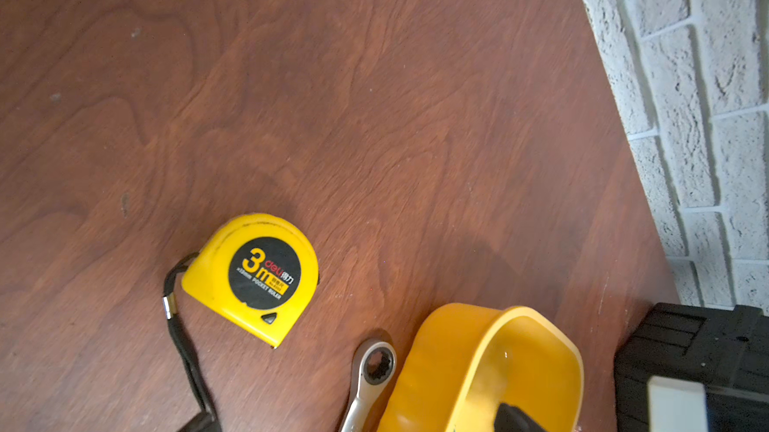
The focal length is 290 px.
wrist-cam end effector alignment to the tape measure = left 53 mm, then up 14 mm
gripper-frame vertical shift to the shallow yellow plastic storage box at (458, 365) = down 48 mm
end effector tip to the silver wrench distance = 123 mm
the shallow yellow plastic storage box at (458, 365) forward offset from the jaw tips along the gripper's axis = 62 mm
